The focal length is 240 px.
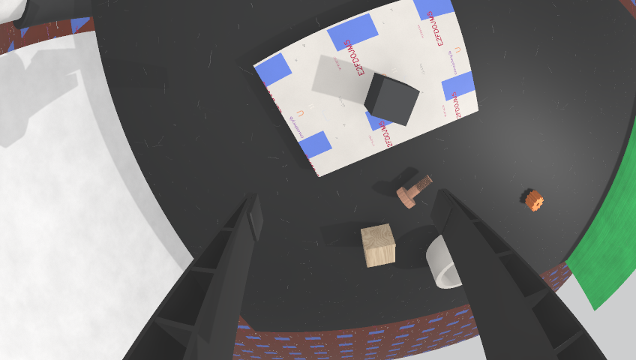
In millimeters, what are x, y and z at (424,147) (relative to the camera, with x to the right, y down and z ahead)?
(107, -33, 220)

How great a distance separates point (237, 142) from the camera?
215 mm

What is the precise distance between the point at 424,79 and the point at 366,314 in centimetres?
44.2

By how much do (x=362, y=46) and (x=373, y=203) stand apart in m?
0.17

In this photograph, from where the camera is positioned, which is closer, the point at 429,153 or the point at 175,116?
the point at 175,116

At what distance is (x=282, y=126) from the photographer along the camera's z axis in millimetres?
208

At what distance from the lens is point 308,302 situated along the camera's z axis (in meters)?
0.39

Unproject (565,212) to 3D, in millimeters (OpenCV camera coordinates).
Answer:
(515, 68, 293)

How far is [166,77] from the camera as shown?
0.17 metres

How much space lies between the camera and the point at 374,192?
0.25 m

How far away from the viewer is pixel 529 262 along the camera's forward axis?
37.7 cm

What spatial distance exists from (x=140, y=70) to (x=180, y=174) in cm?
12.2

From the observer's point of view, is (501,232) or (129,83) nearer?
(129,83)

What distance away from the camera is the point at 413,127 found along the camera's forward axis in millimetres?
196

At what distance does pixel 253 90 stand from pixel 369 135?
0.356ft

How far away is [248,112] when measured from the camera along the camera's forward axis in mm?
199

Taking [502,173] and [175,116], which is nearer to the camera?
[175,116]
